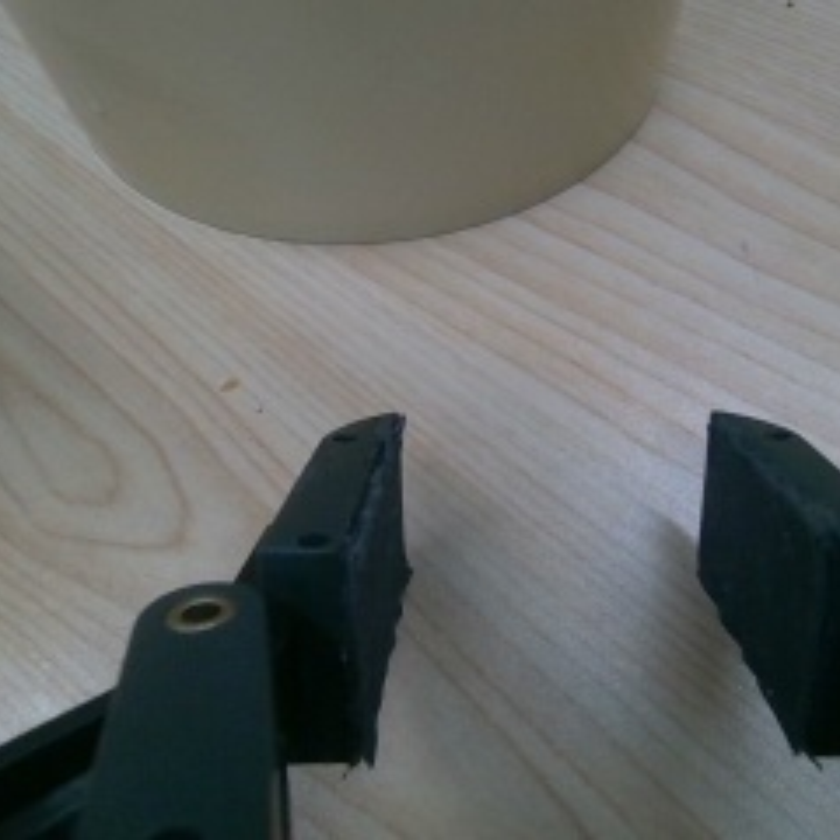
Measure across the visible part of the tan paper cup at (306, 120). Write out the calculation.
Actual span ≈ 10.5 cm
Edge pixels: (82, 120), (638, 120)
Apparent span = 638 − 82 = 556 px
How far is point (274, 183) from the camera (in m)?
0.130
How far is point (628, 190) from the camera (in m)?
0.150
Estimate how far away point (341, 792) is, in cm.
9.4
